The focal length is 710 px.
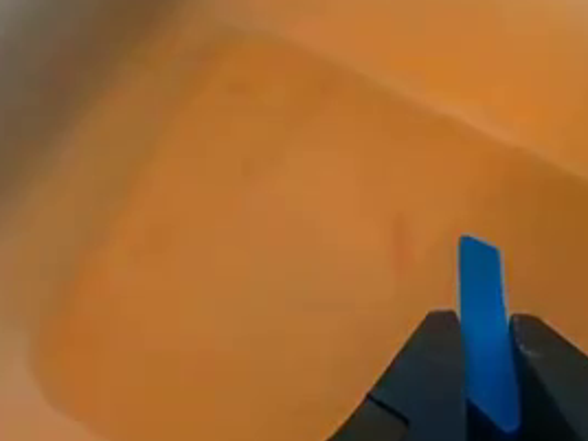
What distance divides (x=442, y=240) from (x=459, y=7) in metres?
0.060

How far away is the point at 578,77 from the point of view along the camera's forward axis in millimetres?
163

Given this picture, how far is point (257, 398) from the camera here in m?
0.173

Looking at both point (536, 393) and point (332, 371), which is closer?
point (536, 393)

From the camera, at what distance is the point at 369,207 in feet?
0.570

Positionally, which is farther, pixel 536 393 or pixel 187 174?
pixel 187 174

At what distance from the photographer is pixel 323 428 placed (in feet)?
0.547

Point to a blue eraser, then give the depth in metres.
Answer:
(481,341), 0.091 metres

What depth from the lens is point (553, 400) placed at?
0.071 metres

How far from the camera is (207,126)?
192 millimetres

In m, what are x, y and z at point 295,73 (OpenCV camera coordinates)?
(0.001, -0.038, 0.187)

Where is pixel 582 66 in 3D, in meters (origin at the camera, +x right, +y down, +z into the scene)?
(0.070, -0.038, 0.163)

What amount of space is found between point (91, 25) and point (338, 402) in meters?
0.112

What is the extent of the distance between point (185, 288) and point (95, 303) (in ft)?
0.078

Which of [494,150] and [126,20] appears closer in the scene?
[494,150]

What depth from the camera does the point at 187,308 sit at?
18.3cm

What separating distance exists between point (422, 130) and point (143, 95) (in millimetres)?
76

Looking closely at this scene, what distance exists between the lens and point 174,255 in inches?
7.36
